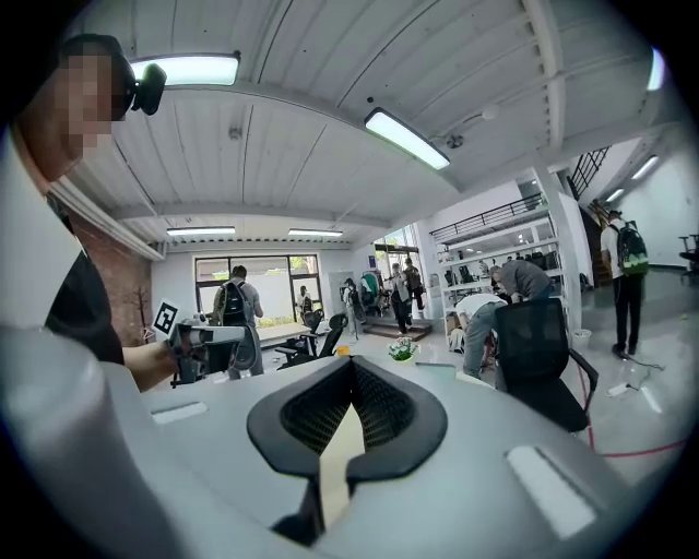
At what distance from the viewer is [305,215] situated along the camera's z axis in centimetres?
290.1

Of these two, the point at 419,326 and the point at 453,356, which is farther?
the point at 419,326

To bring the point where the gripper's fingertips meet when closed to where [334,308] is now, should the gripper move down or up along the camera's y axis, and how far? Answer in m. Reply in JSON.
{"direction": "down", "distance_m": 0.951}

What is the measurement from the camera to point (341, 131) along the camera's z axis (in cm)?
139.9

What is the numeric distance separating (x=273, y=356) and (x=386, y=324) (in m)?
2.853

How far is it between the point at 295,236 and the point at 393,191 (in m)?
2.792

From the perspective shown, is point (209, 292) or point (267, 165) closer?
point (267, 165)

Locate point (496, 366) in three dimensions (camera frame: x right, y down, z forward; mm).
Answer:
(1763, 1148, 1480)

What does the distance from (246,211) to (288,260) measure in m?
2.486

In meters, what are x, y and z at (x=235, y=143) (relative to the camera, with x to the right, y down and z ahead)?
(-1.206, -1.332, 1.214)

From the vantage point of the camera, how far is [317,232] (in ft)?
10.586

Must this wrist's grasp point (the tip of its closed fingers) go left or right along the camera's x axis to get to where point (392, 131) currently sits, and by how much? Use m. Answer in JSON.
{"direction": "right", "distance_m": 0.344}

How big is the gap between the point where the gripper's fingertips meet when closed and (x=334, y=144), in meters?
2.100

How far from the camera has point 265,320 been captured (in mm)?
4146

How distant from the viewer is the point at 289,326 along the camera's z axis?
269.9 cm

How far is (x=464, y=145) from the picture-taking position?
1.611 metres

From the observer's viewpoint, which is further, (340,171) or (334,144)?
(340,171)

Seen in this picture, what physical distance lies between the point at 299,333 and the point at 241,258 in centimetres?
312.8

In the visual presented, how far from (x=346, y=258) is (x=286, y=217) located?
2907 mm

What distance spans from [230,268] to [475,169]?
19.016ft

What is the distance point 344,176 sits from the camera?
2175mm

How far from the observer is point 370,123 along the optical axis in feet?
3.401

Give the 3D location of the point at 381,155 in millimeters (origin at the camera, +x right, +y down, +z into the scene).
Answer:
(367, -1495, 1822)

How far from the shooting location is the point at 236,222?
2841 millimetres

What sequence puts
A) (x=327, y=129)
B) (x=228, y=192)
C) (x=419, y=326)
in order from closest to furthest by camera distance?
(x=327, y=129) → (x=228, y=192) → (x=419, y=326)

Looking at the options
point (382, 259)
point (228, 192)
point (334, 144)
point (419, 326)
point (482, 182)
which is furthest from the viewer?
point (382, 259)

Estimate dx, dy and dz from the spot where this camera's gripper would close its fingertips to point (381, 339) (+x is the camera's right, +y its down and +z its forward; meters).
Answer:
(0.681, 1.487, 3.556)
